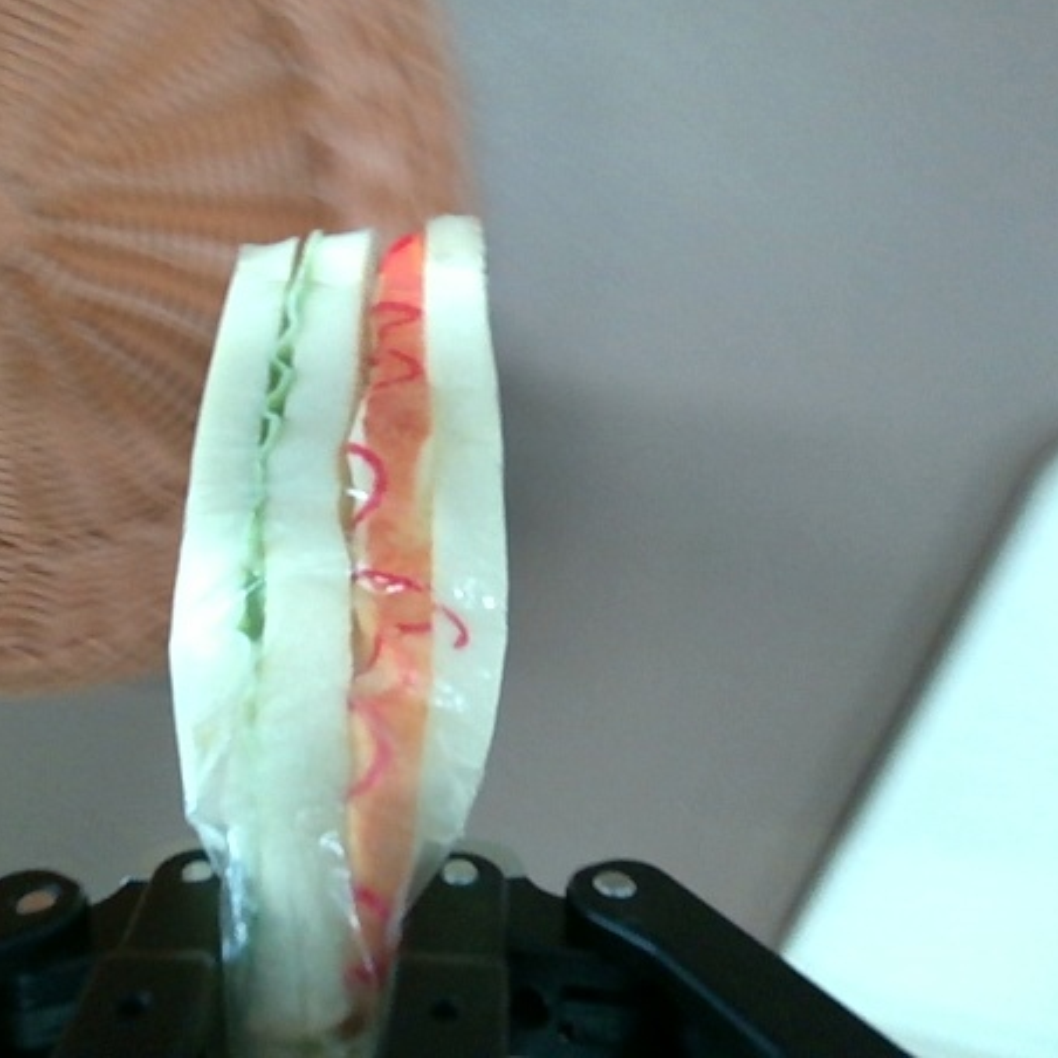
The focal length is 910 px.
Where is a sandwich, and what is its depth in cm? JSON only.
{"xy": [338, 612], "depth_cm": 11.6}
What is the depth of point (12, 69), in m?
0.271
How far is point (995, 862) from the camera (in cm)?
35.2
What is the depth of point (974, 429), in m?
0.303
